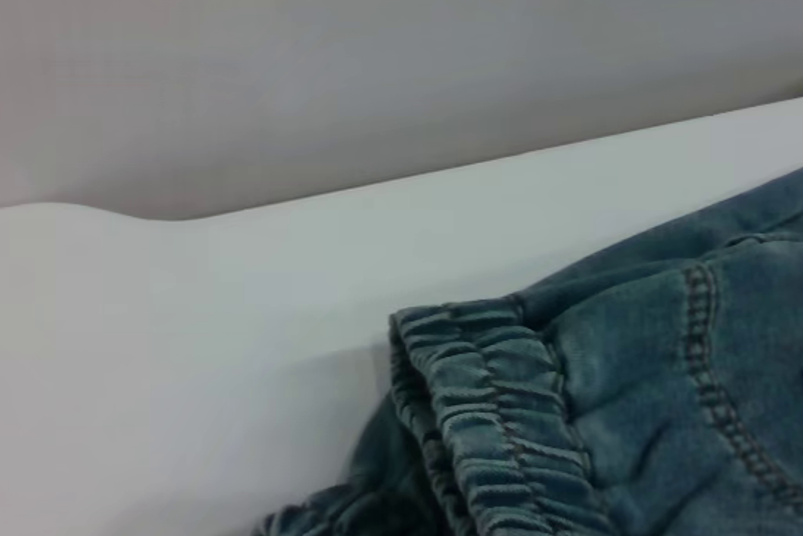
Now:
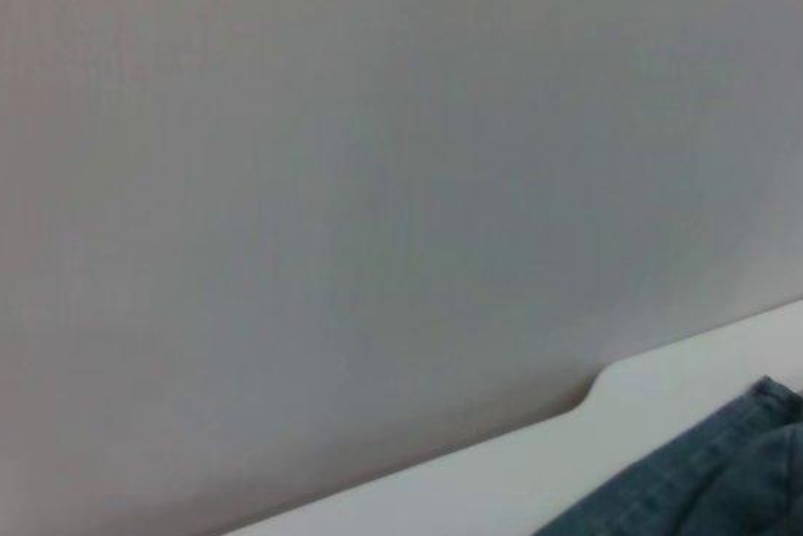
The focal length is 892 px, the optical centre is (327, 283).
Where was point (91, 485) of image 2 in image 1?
[227, 97]
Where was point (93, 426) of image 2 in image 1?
[238, 12]
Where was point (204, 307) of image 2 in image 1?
out of view
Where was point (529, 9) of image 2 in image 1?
out of view
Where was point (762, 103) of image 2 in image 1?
out of view
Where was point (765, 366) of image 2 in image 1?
out of view
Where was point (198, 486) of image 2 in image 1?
[346, 126]
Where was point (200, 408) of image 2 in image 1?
[366, 14]
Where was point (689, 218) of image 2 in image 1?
out of view
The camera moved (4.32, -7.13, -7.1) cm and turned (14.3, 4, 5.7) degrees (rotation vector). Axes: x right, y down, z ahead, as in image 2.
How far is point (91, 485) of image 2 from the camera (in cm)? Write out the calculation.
Same point in image 1: (227, 97)
Lens distortion: small
With the camera's turn undone = (227, 97) rotated by (-14.3, -4, -5.7) degrees = (159, 335)
Disparity in y = 335 - 485 = -150 px
Pixels from centre = 335 - 283 = 52 px
Depth = (focal length · move down - pixels from centre · move ahead) / disparity = (892 · (-7.13) - 52 · (-7.1)) / (-150) = (-6359.96 - (-369.2)) / (-150) = -5990.76 / (-150) = 39.9 cm
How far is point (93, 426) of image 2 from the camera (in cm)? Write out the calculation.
Same point in image 1: (238, 12)
Lens distortion: small
With the camera's turn undone = (238, 12) rotated by (-14.3, -4, -5.7) degrees = (164, 253)
Disparity in y = 253 - 426 = -173 px
Pixels from centre = 253 - 283 = -30 px
Depth = (focal length · move down - pixels from centre · move ahead) / disparity = (892 · (-7.13) - (-30) · (-7.1)) / (-173) = (-6359.96 - 213) / (-173) = -6572.96 / (-173) = 38.0 cm
